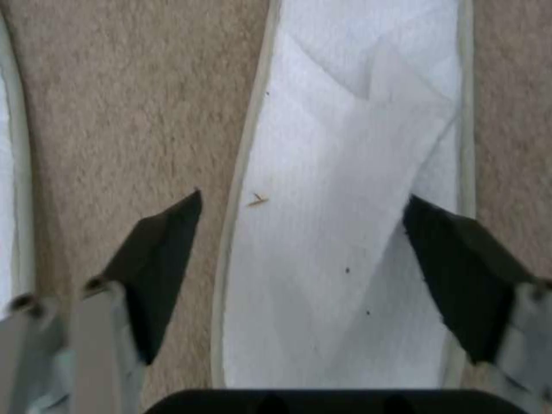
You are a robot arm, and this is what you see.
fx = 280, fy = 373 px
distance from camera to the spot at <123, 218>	16.5 centimetres
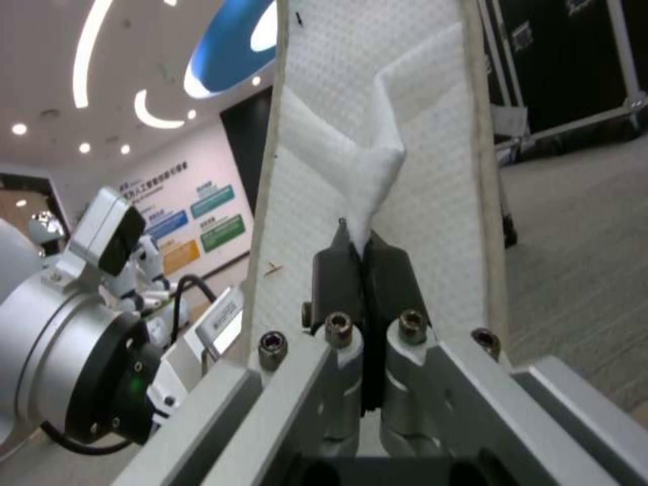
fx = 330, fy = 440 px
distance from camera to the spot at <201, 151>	550.9 centimetres
